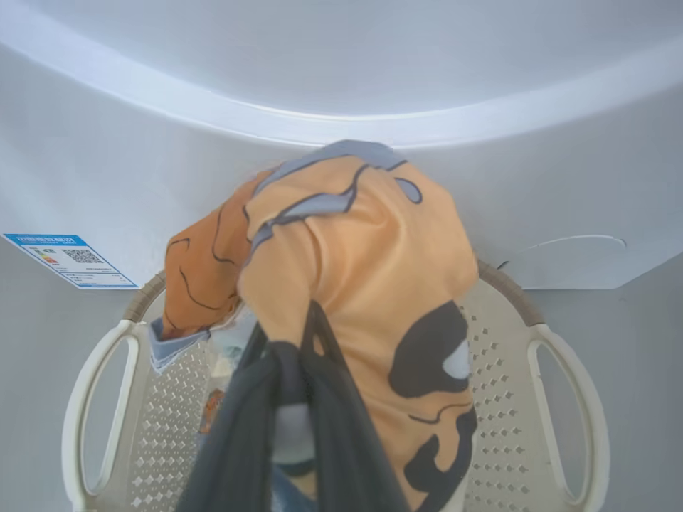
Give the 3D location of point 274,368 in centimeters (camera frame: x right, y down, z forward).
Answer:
(-1.4, 2.4, 7.3)

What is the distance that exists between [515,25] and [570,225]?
16.6cm

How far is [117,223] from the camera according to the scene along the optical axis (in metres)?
0.237

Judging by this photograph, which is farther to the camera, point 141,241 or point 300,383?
point 141,241

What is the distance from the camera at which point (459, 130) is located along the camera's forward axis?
19.0 centimetres

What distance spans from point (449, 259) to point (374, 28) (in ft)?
0.352

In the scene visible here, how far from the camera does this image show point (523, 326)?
24.6 cm

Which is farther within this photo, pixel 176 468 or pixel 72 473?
pixel 176 468

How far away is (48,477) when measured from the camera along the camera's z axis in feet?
1.005

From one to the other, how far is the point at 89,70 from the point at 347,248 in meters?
0.144

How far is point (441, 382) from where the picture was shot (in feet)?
0.362

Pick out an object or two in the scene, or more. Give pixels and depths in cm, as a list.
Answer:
- blue label [71, 259]: 28.2 cm

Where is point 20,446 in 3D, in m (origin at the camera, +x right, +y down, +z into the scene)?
(-0.315, 0.190, 0.306)

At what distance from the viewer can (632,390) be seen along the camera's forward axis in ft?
1.167

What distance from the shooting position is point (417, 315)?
10.5cm

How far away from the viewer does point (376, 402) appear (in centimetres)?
9.9

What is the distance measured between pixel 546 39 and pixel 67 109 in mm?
222

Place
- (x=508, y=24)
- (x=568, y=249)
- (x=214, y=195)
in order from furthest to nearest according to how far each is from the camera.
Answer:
(x=568, y=249), (x=214, y=195), (x=508, y=24)
